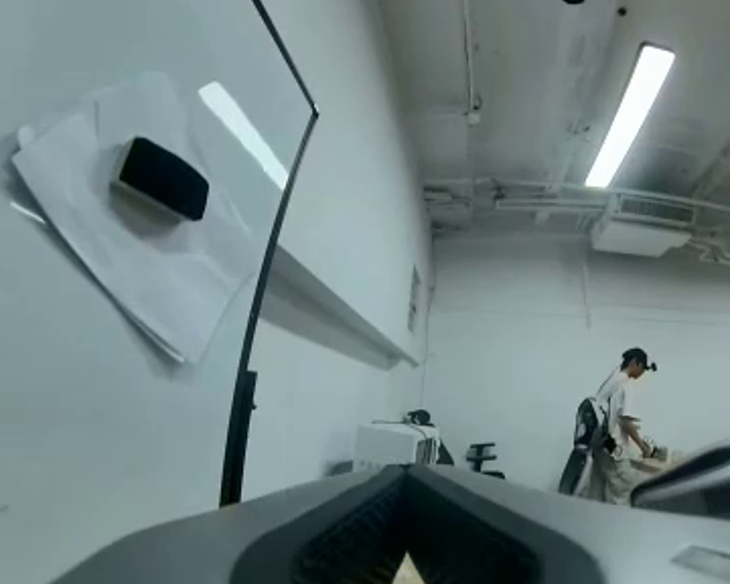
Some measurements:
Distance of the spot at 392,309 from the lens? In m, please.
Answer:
Looks like 1.976 m.
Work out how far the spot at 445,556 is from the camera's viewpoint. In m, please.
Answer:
Looks like 0.071 m.
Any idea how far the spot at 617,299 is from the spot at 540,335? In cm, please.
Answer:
roughly 105.3 cm
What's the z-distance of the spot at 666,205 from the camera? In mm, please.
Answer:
Approximately 2117 mm.
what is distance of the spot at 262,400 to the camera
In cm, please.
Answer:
About 100.4 cm from the camera.
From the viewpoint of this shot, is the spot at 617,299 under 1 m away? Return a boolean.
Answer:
false
